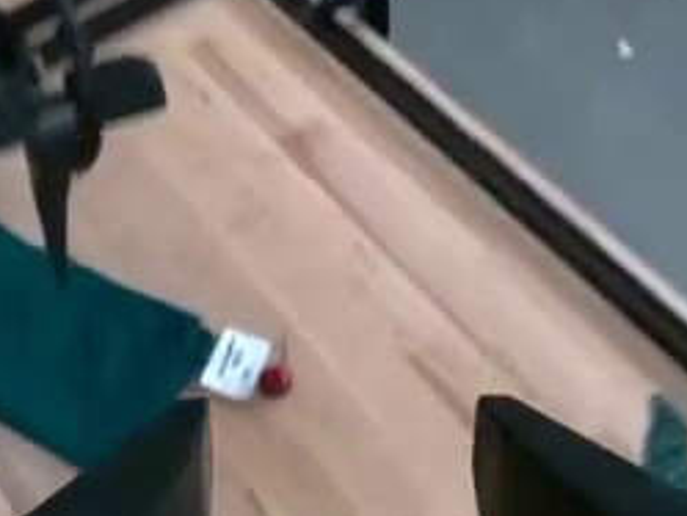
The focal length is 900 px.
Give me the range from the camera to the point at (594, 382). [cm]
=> About 60.8 cm.
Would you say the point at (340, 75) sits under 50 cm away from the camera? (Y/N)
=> N
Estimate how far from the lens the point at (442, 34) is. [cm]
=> It's 204.9 cm away.
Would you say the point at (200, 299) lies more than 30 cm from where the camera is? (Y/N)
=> Y
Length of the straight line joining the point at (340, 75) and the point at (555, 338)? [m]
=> Just about 0.292 m.
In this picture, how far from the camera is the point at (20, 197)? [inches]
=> That's 27.2 in.
